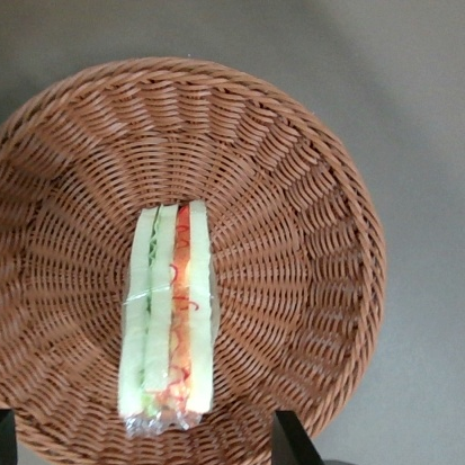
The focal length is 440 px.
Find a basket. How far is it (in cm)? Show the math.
Position in the image: (18, 225)
Edge pixels: (9, 119), (320, 430)
Apparent size = sqrt((320 - 9)^2 + (430 - 119)^2) = 440 px
Actual size: about 28.8 cm
Depth = focal length * actual size / apparent size = 440 * 28.8 / 440 = 28.8 cm
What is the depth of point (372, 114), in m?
0.33
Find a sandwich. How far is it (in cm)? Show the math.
Position in the image: (168, 328)
Edge pixels: (121, 316), (215, 321)
Apparent size = sqrt((215 - 121)^2 + (321 - 316)^2) = 94 px
Actual size: about 5.4 cm
Depth = focal length * actual size / apparent size = 440 * 5.4 / 94 = 25.3 cm
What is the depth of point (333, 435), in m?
0.36
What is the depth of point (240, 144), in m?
0.31
